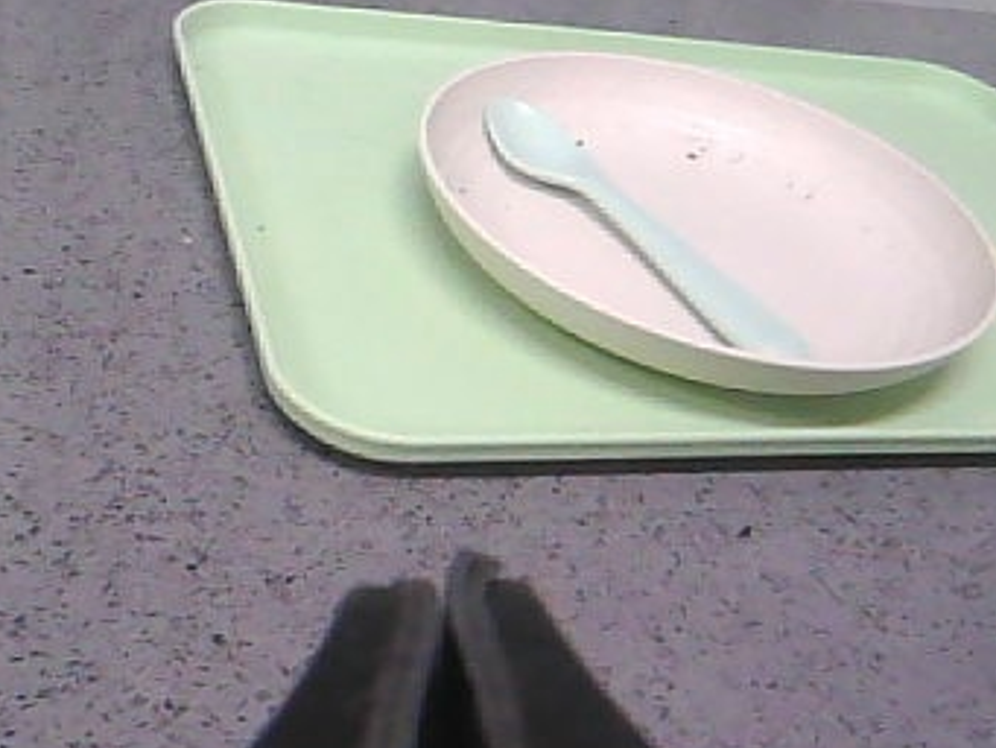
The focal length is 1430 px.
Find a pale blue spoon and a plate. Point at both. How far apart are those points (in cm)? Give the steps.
Pale blue spoon: pixel (524, 132), depth ≈ 51.6 cm
Plate: pixel (833, 226), depth ≈ 52.4 cm
Difference in the image plane ≈ 11.8 cm
Depth difference = 52.4 − 51.6 = 0.8 cm
Total distance = √(difference in the image plane² + depth difference²) = √(11.8² + 0.8²) = 11.8 cm
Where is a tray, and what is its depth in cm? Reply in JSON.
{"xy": [398, 357], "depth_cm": 41.2}
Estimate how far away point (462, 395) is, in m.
0.404
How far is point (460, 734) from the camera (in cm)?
10.6
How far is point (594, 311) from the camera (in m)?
0.406
